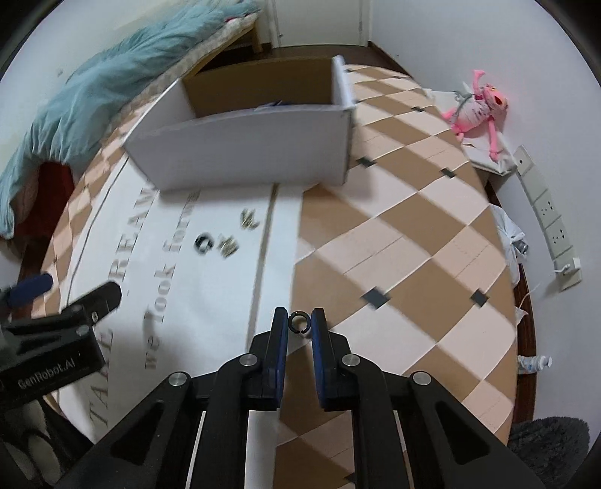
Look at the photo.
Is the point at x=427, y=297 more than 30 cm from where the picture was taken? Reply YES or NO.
NO
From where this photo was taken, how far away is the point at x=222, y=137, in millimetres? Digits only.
137
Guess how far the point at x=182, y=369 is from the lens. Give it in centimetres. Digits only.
13
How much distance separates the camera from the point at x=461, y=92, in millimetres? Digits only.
564
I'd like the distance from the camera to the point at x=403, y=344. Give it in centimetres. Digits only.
12
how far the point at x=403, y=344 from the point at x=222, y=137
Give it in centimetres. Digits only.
18
